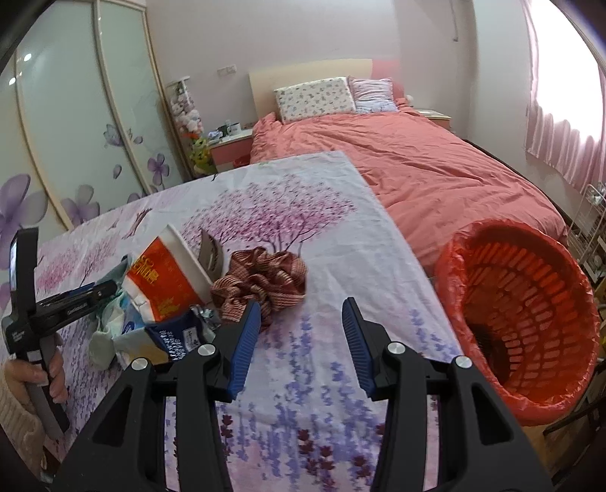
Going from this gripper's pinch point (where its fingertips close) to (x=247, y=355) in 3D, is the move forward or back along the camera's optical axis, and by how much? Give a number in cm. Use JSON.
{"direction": "back", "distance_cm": 4.1}

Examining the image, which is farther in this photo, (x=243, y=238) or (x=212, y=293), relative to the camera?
(x=243, y=238)

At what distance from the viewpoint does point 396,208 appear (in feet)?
2.27

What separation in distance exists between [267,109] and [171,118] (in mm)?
966

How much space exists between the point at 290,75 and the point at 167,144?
1302 millimetres

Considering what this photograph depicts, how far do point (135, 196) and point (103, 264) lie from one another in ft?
4.58

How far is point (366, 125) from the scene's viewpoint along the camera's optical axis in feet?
4.87

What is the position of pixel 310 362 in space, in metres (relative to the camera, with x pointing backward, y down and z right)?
(-0.159, 0.086, 0.006)

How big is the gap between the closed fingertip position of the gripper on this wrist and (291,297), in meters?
0.05

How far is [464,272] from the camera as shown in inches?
7.83

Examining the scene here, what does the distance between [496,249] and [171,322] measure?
41.4 centimetres

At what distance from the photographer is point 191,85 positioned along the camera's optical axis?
1.65m

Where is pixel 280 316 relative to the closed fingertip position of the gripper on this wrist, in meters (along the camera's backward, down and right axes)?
(-0.065, 0.023, -0.020)

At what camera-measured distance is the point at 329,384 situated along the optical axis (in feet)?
0.47

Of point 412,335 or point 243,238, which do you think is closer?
point 412,335

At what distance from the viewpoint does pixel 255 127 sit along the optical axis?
68.15 inches

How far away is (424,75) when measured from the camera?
1766 millimetres

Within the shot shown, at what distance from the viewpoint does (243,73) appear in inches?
65.97

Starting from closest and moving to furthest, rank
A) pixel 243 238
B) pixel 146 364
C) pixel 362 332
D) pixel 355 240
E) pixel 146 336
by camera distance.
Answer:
pixel 146 364 < pixel 362 332 < pixel 146 336 < pixel 355 240 < pixel 243 238

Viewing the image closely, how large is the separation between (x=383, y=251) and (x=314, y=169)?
23.0 cm

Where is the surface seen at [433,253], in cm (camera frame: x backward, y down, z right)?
(-54.8, 1.8, 34.4)

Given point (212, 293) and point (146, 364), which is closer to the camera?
point (146, 364)

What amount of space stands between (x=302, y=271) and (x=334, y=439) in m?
0.14

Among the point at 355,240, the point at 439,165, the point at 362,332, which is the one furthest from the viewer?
the point at 439,165

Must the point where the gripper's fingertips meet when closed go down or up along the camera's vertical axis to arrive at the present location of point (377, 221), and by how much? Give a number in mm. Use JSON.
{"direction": "up", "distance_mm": 67}

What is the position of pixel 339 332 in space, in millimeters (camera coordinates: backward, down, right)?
(-174, 67, 29)

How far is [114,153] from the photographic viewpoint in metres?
1.08
